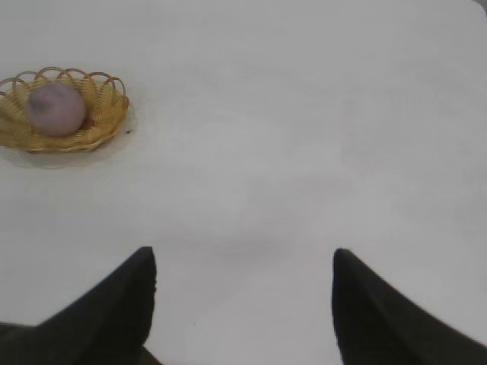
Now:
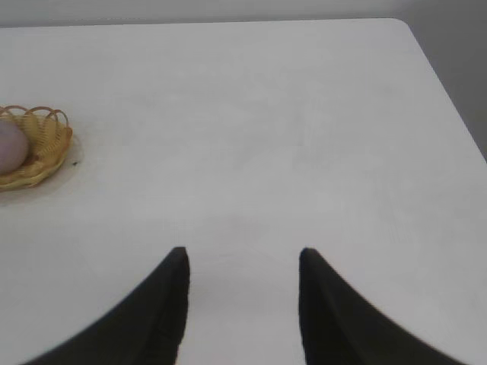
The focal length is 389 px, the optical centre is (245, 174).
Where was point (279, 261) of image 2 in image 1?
[317, 255]
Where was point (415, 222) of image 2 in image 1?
[460, 233]
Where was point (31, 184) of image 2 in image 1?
[87, 149]
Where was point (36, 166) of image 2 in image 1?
[93, 131]
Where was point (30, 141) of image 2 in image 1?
[87, 105]
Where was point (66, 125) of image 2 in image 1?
[123, 94]
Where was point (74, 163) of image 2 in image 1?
[128, 132]
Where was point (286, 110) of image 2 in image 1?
[340, 97]
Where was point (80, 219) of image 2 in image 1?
[131, 189]
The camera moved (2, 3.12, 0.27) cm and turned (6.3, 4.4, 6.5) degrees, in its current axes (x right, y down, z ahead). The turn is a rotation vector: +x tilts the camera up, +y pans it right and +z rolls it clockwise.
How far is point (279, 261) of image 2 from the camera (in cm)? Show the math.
Match in image 1: (317, 255)
Lens distortion: small
Corrected for the turn = (317, 255) rotated by (-6.3, -4.4, -6.5) degrees = (299, 292)
Shift in y = 292 − 261 = 31 px
Pixels from centre = 292 − 174 = 118 px
Depth = (focal length × move down − pixels from centre × move ahead) / shift = (389 × 3.12 − 118 × 0.27) / 31 = (1213.68 − 31.86) / 31 = 1181.82 / 31 = 38.1 cm
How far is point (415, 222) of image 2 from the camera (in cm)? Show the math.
Match in image 1: (460, 233)
Lens distortion: small
Corrected for the turn = (460, 233) rotated by (-6.3, -4.4, -6.5) degrees = (434, 252)
Shift in y = 252 − 222 = 30 px
Pixels from centre = 252 − 174 = 78 px
Depth = (focal length × move down − pixels from centre × move ahead) / shift = (389 × 3.12 − 78 × 0.27) / 30 = (1213.68 − 21.06) / 30 = 1192.62 / 30 = 39.8 cm
